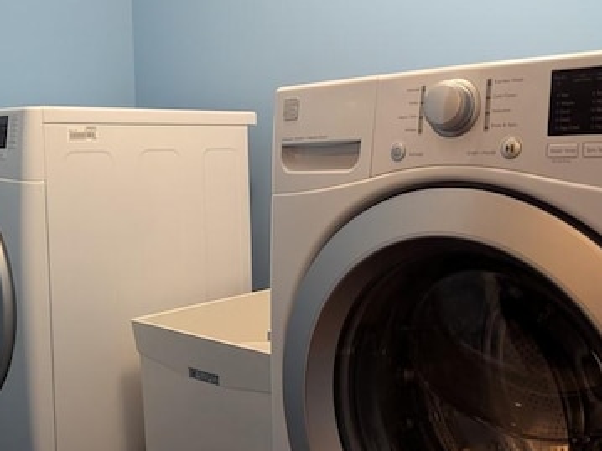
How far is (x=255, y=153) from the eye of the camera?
211 cm

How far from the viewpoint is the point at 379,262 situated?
964mm

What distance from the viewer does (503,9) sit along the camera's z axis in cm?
158

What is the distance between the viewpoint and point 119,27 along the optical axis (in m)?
2.42

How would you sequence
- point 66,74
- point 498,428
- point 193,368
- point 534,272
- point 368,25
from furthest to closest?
point 66,74 > point 368,25 > point 193,368 > point 498,428 > point 534,272

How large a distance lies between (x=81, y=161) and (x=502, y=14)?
884mm

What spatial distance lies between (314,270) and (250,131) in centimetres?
114

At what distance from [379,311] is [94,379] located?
2.62ft

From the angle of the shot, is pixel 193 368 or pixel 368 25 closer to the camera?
pixel 193 368

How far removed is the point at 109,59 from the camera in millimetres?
2407

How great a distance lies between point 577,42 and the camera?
4.87ft

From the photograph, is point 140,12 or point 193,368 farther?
point 140,12

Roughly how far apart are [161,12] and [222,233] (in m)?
0.84

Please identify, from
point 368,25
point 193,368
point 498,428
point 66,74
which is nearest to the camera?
point 498,428

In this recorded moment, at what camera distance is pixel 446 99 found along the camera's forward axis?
0.87m

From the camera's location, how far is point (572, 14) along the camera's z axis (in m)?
1.48

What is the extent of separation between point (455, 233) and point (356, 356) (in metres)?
0.28

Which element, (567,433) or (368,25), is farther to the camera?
(368,25)

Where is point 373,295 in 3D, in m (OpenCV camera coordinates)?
(0.09, 0.09, 1.02)

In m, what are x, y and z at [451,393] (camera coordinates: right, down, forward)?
(0.20, 0.22, 1.08)

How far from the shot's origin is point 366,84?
99 centimetres

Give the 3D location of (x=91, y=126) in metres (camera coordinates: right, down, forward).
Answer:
(-0.41, -0.20, 1.58)

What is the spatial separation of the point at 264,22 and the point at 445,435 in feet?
4.24
